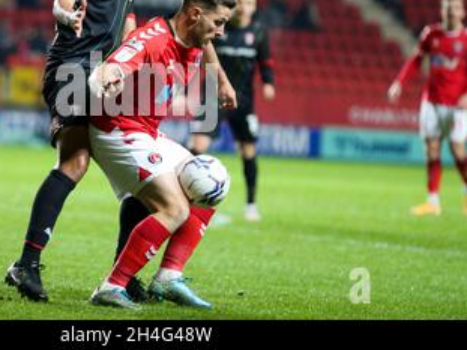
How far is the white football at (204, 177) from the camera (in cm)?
1212.5
